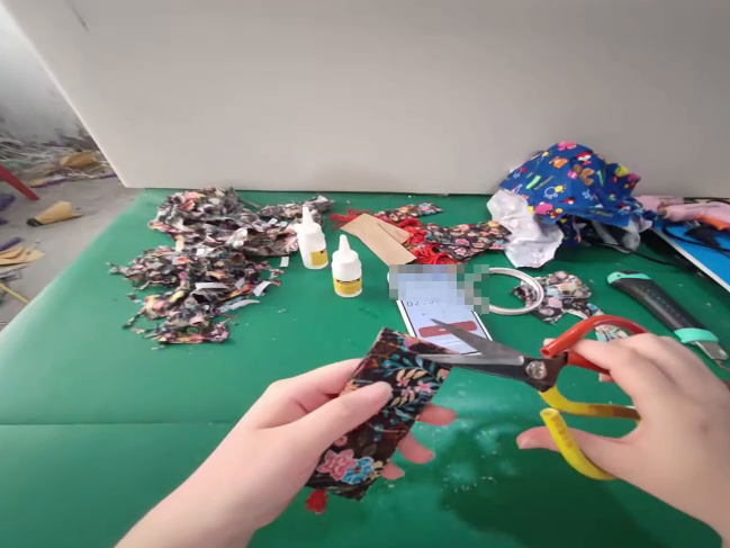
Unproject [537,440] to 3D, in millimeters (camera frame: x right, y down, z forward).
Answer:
(86, 109, 158)

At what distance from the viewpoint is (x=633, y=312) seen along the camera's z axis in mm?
365

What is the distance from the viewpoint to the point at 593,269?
423 mm

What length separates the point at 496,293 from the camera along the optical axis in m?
0.383

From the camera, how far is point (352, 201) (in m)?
0.552

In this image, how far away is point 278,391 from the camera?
16.1 cm

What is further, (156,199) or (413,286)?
(156,199)

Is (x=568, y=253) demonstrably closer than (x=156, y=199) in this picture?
Yes

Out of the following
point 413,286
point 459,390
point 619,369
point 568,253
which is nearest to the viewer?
point 619,369

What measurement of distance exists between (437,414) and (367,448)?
0.040 m

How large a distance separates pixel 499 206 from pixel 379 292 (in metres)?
0.255

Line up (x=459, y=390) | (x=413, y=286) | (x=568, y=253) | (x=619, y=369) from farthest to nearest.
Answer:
(x=568, y=253) > (x=413, y=286) > (x=459, y=390) > (x=619, y=369)

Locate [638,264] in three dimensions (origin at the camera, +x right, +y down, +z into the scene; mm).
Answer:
(358, -17, 431)

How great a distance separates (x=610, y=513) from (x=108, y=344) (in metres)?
0.445

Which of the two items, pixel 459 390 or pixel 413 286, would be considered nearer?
pixel 459 390

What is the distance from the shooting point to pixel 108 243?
1.542 ft

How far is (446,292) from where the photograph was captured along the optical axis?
1.249 feet

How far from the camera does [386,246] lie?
17.85 inches

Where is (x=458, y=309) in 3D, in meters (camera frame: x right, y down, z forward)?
(0.099, 0.050, 0.359)

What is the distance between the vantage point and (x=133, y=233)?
485 mm

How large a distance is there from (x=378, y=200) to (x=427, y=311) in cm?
28.5

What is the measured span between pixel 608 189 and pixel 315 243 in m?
0.377

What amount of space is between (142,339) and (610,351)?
37.8cm
